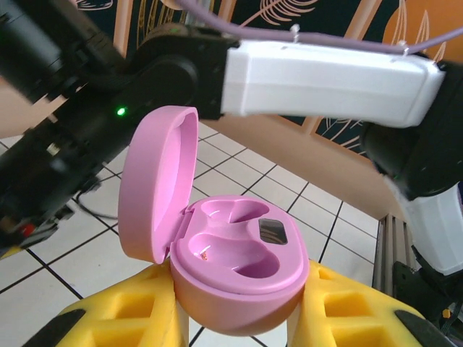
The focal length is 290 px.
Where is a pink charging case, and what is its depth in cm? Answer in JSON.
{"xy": [236, 249], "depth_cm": 8.3}
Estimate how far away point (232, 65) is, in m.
0.197
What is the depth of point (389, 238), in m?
0.668
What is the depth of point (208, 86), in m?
0.203
